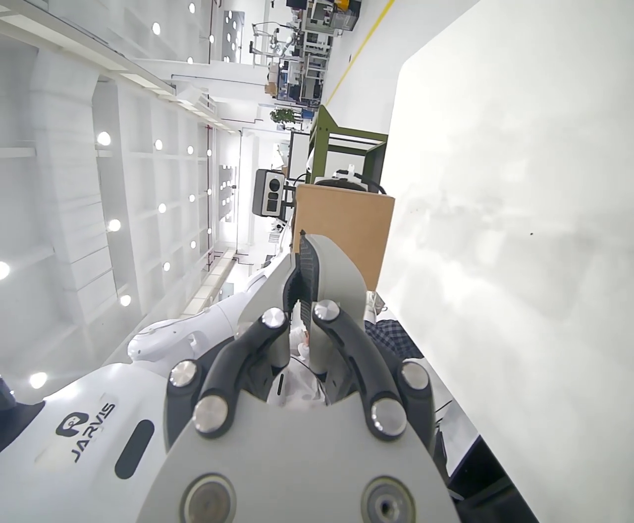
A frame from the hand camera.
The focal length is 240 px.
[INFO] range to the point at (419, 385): 3 in
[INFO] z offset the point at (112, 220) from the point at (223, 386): 159 in
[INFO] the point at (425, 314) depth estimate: 17 in
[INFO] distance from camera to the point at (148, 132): 180 in
